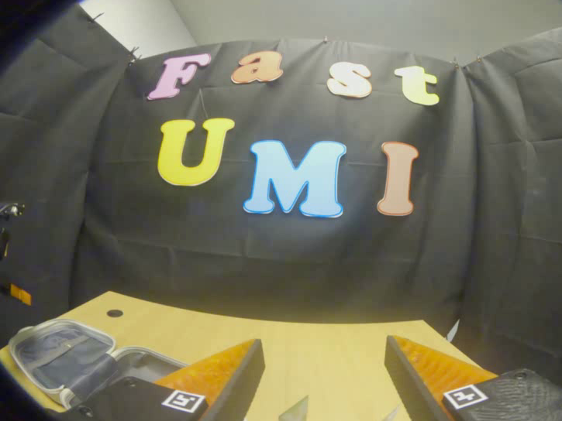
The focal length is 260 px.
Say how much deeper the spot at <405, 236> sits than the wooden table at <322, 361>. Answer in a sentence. The range offset of the spot at <405, 236> beyond the wooden table at <322, 361> is 0.300 meters.
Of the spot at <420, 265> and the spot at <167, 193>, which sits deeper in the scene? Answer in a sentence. Of the pair the spot at <420, 265> and the spot at <167, 193>, the one farther out is the spot at <167, 193>.
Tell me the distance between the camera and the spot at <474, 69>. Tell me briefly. The depth of the spot at <474, 69> is 0.709 meters.
